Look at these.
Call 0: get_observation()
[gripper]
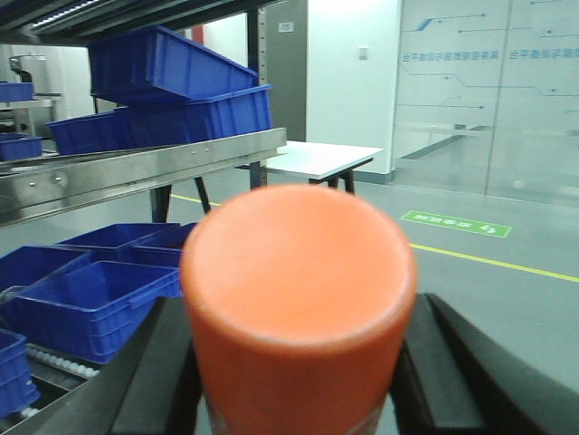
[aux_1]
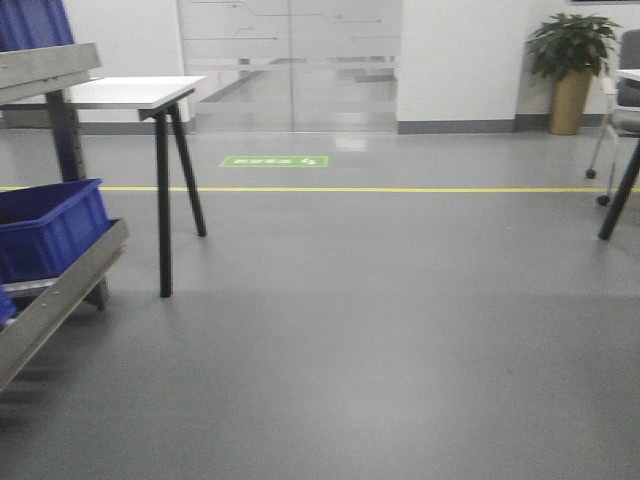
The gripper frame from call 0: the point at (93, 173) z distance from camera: 35.7 inches
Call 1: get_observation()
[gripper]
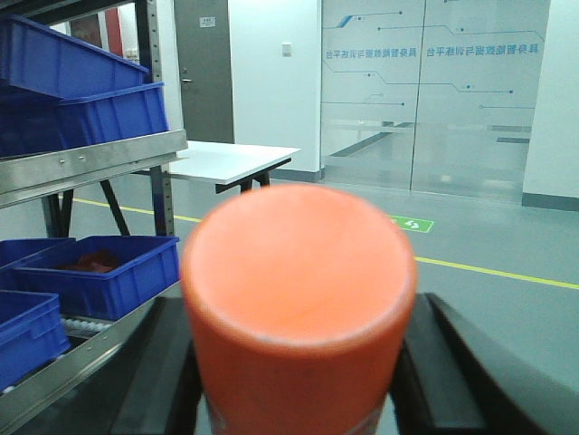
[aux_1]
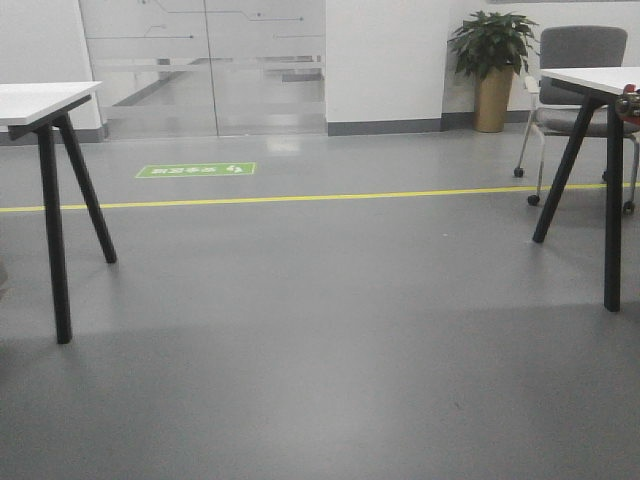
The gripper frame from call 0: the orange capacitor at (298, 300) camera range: 3.0 inches
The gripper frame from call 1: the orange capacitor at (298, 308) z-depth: 2.8 inches
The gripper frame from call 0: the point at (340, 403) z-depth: 3.1 inches
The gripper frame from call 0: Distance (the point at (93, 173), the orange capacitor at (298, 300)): 36.3 inches
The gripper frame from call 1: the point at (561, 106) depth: 135.0 inches
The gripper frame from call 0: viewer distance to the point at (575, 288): 103.1 inches
